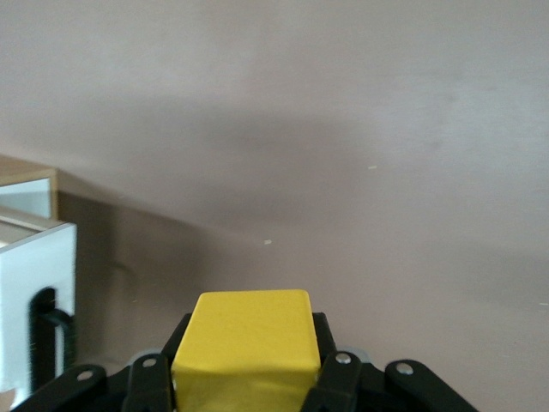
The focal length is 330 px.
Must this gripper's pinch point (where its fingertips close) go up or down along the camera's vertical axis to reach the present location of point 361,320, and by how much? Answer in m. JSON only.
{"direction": "down", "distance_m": 0.080}

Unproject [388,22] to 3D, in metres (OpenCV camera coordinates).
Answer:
(0.111, -0.183, 0.326)

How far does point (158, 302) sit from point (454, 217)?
0.401 meters

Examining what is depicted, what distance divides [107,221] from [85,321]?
17.8 centimetres

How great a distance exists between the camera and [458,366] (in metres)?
0.394

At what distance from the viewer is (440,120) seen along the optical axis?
0.337m

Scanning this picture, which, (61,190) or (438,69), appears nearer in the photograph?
(438,69)

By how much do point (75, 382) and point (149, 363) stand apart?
22mm

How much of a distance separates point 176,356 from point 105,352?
1.642ft

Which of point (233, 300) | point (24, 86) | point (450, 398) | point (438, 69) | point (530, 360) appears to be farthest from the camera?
point (24, 86)

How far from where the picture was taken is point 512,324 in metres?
0.368

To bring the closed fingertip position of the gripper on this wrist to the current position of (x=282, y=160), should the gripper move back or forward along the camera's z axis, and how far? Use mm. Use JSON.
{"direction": "forward", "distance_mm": 221}

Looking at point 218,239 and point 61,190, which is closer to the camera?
point 218,239

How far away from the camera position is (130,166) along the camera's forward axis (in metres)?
0.432

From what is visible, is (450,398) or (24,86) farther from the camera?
(24,86)

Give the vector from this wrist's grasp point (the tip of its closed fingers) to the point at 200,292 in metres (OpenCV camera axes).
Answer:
(-0.094, 0.056, 0.289)

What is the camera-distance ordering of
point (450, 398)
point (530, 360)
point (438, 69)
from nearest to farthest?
point (450, 398)
point (438, 69)
point (530, 360)

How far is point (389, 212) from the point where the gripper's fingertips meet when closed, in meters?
0.254

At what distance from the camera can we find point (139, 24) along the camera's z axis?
385 millimetres

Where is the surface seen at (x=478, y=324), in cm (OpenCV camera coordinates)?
(23.2, 13.5, 37.8)

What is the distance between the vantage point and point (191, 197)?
42.3cm

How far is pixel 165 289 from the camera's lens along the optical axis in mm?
466

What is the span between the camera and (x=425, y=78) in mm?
331

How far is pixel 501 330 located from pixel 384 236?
17.0 centimetres

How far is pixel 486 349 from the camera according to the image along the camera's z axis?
38.2 cm

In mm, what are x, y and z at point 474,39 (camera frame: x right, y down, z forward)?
(189, -160, 313)

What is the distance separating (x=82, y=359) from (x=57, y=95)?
1.343ft
